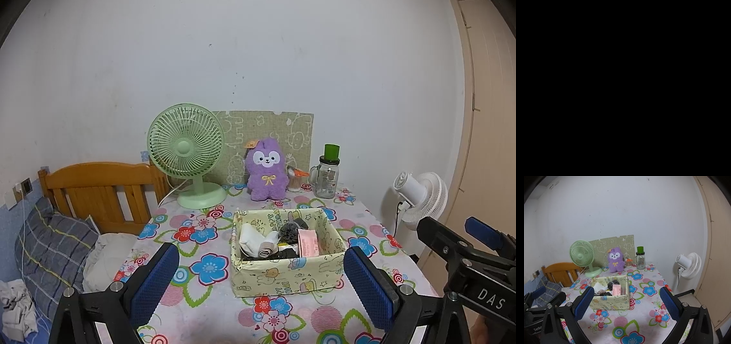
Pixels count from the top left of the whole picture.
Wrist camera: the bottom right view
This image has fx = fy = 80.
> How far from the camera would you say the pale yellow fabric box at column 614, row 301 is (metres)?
0.296 metres.
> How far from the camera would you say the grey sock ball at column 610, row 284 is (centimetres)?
37.5 centimetres.
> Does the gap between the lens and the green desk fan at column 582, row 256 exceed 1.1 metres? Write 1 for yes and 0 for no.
0
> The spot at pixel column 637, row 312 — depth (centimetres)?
30.4 centimetres.
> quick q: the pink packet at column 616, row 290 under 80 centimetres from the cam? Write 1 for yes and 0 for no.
1
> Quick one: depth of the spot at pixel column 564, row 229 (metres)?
0.614 metres.
